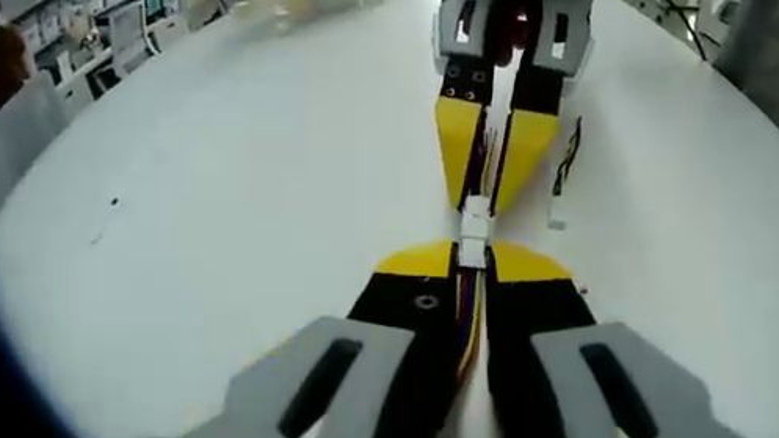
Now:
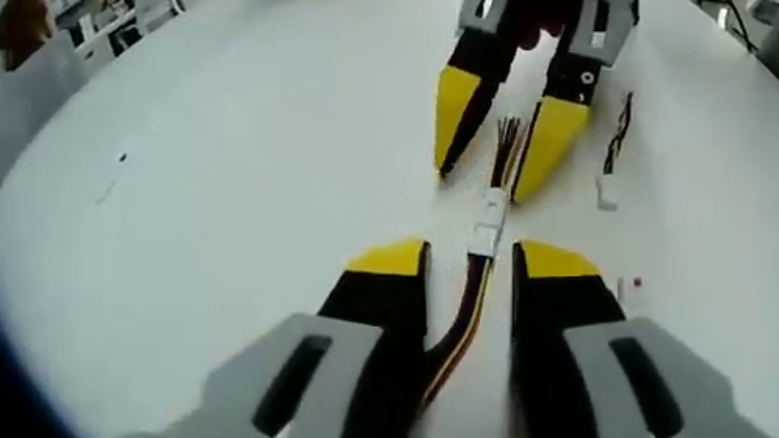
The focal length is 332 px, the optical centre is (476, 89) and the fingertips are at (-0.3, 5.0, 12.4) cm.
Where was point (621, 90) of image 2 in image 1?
[572, 113]
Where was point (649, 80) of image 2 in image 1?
[606, 94]
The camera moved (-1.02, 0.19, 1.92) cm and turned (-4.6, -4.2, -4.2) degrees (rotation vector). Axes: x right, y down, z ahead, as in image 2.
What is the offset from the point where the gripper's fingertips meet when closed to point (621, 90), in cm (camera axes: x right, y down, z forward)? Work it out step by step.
In image 1: (572, 113)
Lens distortion: too large to triangulate
Estimated depth: about 21.8 cm
Right of the camera: about 10.2 cm
Down from the camera: about 0.1 cm
Offset = (right, down, depth) - fingertips = (10.2, 0.1, 21.8) - (-0.3, 5.0, 12.4) = (10.5, -4.9, 9.4) cm
Between the fingers? no
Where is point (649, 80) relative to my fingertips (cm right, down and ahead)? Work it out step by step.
In image 1: (606, 94)
Lens distortion: too large to triangulate
Estimated depth: about 22.6 cm
Right of the camera: about 13.1 cm
Down from the camera: about -0.6 cm
Offset = (right, down, depth) - fingertips = (13.1, -0.6, 22.6) - (-0.3, 5.0, 12.4) = (13.4, -5.6, 10.2) cm
Between the fingers? no
